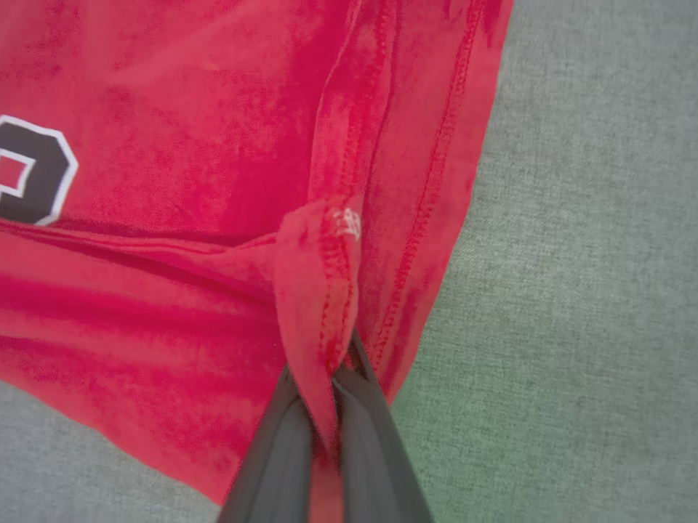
> Report the point-to-point distance between the spot at pixel (553, 160) and the spot at pixel (405, 99).
[a] 2.9 cm [b] 4.3 cm [c] 9.1 cm [d] 6.3 cm
d
> Looking at this photo, what's the depth of the spot at pixel (118, 248)?
[a] 4.1 cm [b] 21.2 cm [c] 7.1 cm [d] 12.3 cm
d
> i need the depth for the spot at pixel (692, 78)
[a] 4.6 cm [b] 8.4 cm [c] 15.4 cm
c
